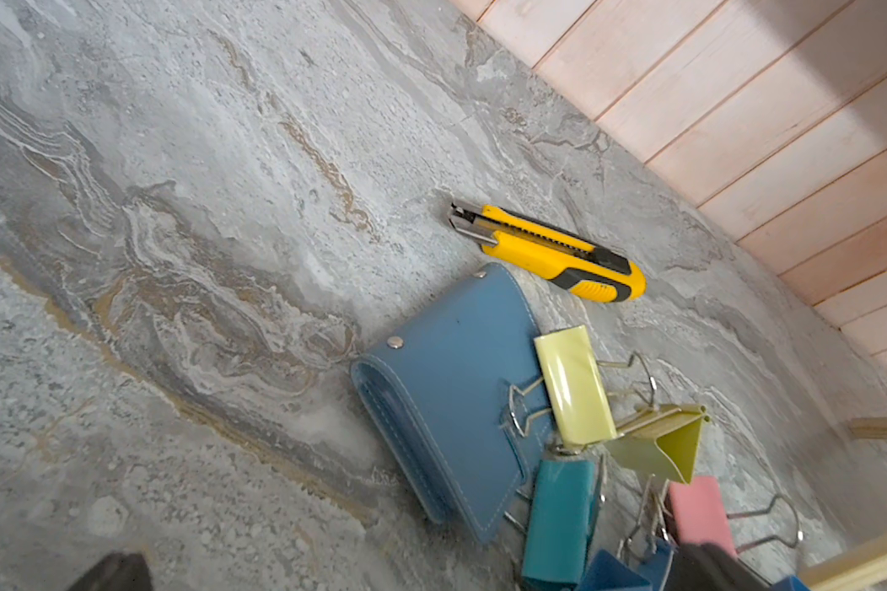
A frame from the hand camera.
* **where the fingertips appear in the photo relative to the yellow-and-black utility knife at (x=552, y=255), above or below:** Below.
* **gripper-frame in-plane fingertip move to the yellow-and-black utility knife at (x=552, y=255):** 8.0 cm right, 6.0 cm down.
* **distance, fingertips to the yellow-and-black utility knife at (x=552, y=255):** 24.1 cm.
